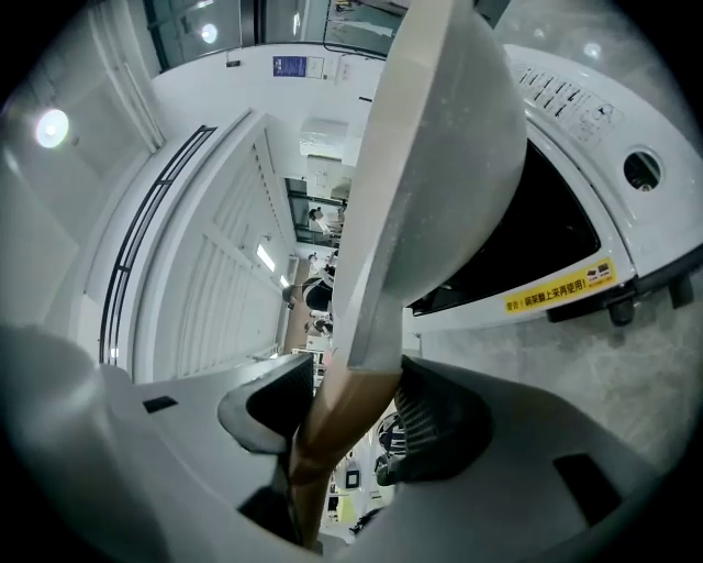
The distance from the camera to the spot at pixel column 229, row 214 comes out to 182 centimetres.
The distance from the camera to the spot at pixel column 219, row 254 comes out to 178 centimetres.
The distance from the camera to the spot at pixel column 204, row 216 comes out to 120 centimetres.
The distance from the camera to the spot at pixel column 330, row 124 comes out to 164 centimetres.
